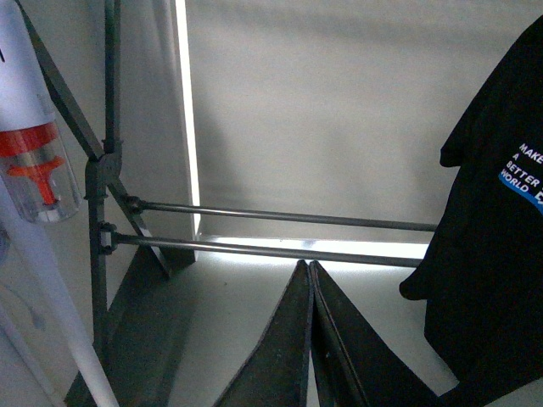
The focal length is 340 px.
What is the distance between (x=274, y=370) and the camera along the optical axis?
6.1 centimetres

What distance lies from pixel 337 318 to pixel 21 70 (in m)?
0.565

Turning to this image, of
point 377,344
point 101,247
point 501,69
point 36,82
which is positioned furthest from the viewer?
point 101,247

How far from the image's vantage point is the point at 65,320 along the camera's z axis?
67.4cm

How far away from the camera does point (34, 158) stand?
0.513 meters

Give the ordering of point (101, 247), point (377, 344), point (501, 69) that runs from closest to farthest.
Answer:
point (377, 344) → point (501, 69) → point (101, 247)

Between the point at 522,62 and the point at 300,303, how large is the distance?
0.765m

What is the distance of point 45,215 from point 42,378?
59.2 cm

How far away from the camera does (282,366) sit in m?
0.062

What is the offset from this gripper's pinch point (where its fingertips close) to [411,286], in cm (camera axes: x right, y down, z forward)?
(36.1, 18.7, 78.9)

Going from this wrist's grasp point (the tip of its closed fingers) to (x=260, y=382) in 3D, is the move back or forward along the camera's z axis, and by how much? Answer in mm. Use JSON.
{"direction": "back", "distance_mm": 43}

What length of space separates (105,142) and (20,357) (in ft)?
1.920

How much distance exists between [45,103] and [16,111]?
0.134ft

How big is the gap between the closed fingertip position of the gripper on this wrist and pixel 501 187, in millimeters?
723

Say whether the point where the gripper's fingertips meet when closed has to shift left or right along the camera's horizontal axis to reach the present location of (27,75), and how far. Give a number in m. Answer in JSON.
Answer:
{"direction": "left", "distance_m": 0.349}

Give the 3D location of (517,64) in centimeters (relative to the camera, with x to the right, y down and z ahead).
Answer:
(46.1, -26.9, 62.9)

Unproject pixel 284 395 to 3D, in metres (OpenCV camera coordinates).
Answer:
(0.002, 0.031, 0.056)

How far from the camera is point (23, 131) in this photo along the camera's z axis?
48.7cm

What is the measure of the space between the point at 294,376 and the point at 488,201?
0.782 meters

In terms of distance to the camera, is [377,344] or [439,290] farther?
[439,290]

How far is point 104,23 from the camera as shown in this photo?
81.5 cm

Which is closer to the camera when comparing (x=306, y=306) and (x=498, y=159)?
(x=306, y=306)

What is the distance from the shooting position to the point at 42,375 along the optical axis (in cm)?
88.4

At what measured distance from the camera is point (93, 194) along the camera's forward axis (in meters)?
0.868

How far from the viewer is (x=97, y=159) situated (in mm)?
865

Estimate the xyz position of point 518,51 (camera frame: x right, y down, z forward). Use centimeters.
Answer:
(46.2, -29.4, 62.7)

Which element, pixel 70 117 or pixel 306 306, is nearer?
pixel 306 306
